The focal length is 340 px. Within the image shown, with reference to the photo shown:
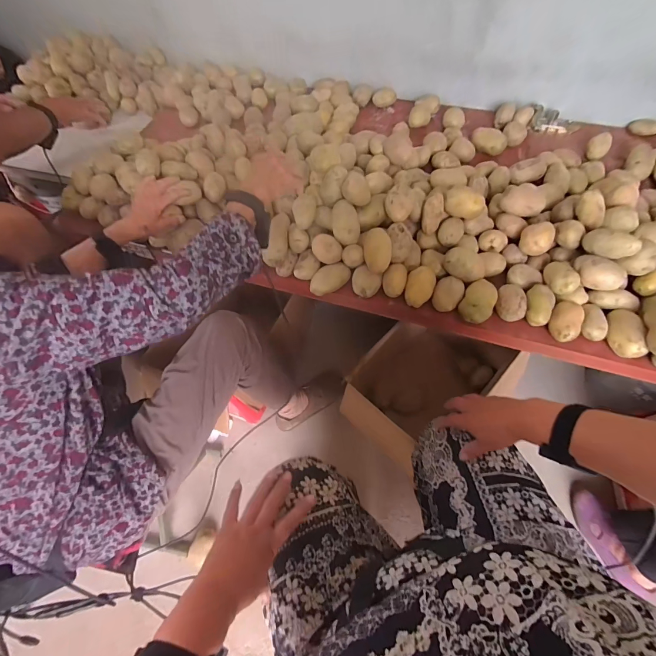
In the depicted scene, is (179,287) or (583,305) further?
(583,305)

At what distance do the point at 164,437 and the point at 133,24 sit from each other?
4.849 ft

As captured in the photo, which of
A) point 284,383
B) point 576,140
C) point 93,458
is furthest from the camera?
point 576,140

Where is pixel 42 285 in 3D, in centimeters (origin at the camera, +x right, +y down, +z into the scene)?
(-32.6, -4.6, 40.7)

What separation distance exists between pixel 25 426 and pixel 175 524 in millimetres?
590

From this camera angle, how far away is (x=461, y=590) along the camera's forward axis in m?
0.244

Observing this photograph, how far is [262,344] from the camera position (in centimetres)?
71.0

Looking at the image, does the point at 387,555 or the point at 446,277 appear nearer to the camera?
the point at 387,555

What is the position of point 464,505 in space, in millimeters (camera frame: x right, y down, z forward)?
(204, 265, 487)

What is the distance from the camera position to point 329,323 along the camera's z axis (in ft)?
3.443

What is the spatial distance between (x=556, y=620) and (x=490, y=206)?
0.775 metres

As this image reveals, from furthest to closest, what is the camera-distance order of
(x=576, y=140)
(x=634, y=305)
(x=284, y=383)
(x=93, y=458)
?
(x=576, y=140), (x=284, y=383), (x=634, y=305), (x=93, y=458)

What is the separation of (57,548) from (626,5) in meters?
1.777

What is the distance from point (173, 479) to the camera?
621 millimetres

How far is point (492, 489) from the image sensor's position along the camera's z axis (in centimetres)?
47.9

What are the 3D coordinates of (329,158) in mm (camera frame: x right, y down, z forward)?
(5, -353, 745)

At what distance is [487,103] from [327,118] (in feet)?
1.693

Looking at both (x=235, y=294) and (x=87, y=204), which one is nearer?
(x=87, y=204)

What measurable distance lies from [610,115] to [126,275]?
1.451 m

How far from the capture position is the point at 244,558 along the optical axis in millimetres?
394

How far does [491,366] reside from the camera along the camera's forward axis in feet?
3.346

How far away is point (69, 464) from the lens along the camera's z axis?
0.508 metres

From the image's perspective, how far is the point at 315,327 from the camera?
1056mm
